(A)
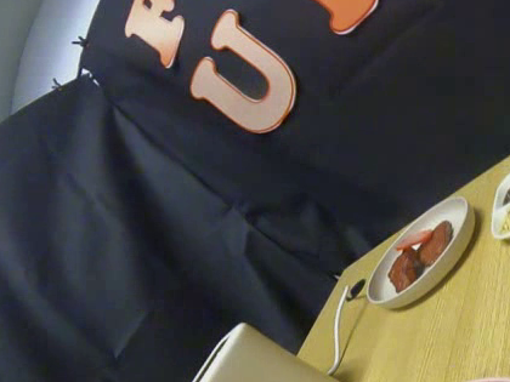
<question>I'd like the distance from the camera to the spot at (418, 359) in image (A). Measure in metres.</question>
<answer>0.329 m</answer>
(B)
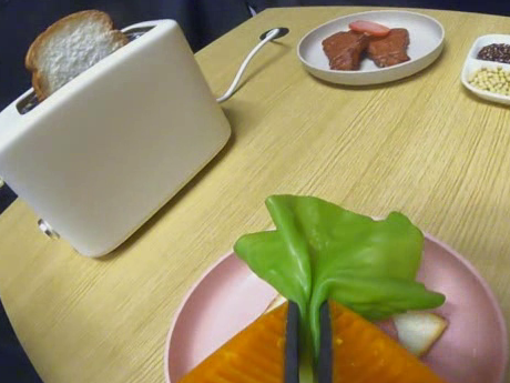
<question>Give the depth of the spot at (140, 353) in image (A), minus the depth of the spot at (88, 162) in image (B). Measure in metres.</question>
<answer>0.689 m</answer>
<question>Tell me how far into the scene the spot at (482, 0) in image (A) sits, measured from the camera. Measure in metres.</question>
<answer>0.520 m</answer>
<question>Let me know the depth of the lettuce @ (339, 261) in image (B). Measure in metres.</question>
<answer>0.153 m</answer>
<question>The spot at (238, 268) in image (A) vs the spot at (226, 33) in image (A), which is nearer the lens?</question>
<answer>the spot at (226, 33) in image (A)</answer>
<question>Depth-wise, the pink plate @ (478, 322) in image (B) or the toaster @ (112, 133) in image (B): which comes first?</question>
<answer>the pink plate</answer>
